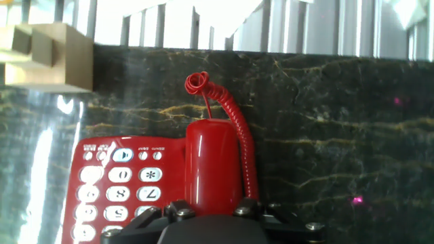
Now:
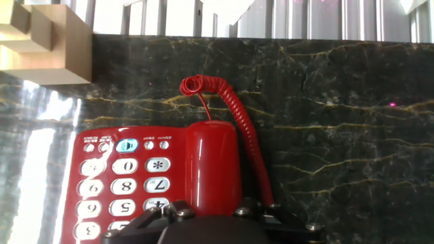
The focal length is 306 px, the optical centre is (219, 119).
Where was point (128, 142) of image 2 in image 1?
[124, 152]
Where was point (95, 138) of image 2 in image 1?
[94, 146]
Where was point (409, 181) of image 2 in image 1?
[392, 198]
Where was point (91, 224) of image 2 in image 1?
[87, 227]
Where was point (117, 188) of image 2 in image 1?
[112, 195]
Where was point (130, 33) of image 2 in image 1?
[129, 44]
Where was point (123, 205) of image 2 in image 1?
[117, 211]
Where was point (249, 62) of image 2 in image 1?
[244, 75]
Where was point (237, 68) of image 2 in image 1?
[231, 80]
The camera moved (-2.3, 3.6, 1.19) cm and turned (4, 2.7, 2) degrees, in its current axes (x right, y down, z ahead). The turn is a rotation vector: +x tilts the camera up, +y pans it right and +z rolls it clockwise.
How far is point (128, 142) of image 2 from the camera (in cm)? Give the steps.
Match in image 1: (124, 152)
Lens distortion: small
Corrected for the turn = (124, 152) rotated by (-4, -2.7, -2) degrees = (108, 178)
Disparity in y = 178 - 142 = 36 px
Pixels from centre = 178 - 119 = 59 px
Depth = (focal length * move down - pixels from centre * move ahead) / disparity = (306 * 3.6 - 59 * 1.19) / 36 = (1101.6 - 70.21) / 36 = 1031.39 / 36 = 28.6 cm
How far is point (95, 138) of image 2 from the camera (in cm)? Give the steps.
Match in image 1: (94, 146)
Lens distortion: small
Corrected for the turn = (94, 146) rotated by (-4, -2.7, -2) degrees = (77, 173)
Disparity in y = 173 - 138 = 35 px
Pixels from centre = 173 - 119 = 54 px
Depth = (focal length * move down - pixels from centre * move ahead) / disparity = (306 * 3.6 - 54 * 1.19) / 35 = (1101.6 - 64.26) / 35 = 1037.34 / 35 = 29.6 cm
